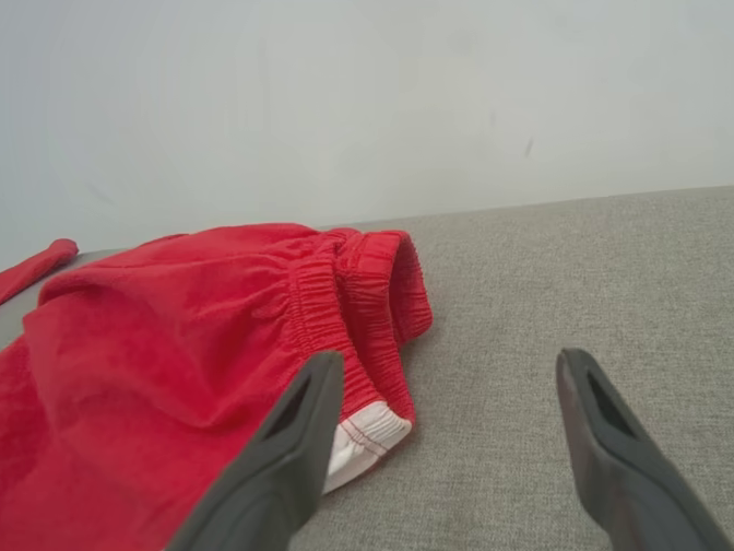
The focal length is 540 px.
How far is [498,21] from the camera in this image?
48.1 centimetres

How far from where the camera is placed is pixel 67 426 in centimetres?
23.0

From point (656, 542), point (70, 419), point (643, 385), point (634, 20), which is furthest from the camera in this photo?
point (634, 20)

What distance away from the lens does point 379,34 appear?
1.733 feet

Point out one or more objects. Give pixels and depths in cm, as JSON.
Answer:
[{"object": "shorts", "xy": [130, 408], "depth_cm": 22.5}]

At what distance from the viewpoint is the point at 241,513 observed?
73 mm

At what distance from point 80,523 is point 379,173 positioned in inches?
17.70

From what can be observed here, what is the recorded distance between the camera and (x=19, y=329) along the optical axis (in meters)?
0.429

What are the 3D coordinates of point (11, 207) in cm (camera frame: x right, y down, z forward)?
(-48.4, -9.2, 83.3)

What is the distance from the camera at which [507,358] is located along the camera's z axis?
0.769 feet

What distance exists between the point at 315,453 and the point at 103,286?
0.185m

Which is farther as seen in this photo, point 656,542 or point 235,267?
point 235,267

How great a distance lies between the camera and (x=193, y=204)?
714 mm

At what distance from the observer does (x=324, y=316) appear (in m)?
0.204

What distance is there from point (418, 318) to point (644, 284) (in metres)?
0.116

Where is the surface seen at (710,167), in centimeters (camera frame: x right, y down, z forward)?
(32.3, -10.4, 46.4)

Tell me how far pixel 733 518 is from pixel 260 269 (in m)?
0.186

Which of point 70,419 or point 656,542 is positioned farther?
point 70,419
